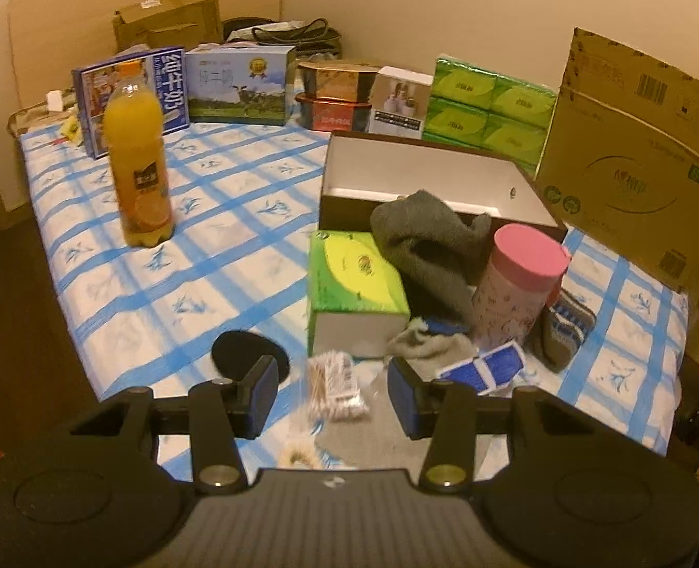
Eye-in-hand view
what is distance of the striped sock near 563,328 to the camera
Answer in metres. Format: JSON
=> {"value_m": 0.462}
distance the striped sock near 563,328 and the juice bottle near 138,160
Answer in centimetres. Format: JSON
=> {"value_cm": 61.5}
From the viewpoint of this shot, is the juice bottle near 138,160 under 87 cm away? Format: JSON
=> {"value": true}
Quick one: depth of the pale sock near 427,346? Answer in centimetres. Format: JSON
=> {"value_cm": 41.5}
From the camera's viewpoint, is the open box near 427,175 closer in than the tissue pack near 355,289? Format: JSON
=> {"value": false}
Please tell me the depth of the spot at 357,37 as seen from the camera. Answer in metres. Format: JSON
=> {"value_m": 1.445}
